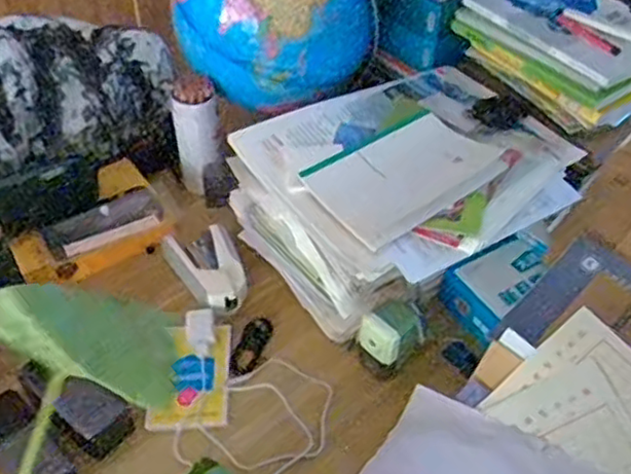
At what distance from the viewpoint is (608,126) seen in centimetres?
89.2

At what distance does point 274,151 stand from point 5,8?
0.799 meters

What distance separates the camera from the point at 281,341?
866 millimetres

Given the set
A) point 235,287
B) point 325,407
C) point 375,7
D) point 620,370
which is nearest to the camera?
point 620,370

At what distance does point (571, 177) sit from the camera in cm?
86.7

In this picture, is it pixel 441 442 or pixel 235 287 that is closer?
pixel 441 442

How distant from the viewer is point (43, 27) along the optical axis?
34.41 inches

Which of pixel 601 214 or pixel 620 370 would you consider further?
pixel 601 214

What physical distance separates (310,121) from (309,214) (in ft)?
0.535

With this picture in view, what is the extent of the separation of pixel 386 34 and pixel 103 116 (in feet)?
1.413

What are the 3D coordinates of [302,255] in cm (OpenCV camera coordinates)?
(-1.5, 2.2, 83.0)

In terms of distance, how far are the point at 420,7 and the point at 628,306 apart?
19.47 inches

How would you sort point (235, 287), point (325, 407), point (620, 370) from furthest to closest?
point (235, 287) > point (325, 407) > point (620, 370)

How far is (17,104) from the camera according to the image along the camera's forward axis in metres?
0.903

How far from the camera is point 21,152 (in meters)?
0.934

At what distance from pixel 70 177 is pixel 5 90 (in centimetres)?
14.7

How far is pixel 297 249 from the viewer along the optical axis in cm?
83.2

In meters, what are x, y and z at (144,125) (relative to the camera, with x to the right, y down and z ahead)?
(-0.252, -0.164, 1.021)

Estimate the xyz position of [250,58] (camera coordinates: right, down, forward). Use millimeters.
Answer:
(-86, -237, 910)

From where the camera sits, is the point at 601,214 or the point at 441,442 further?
the point at 601,214

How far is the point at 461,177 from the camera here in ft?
2.627

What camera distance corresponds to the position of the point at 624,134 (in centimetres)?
88.4

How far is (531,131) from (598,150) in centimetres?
9.0
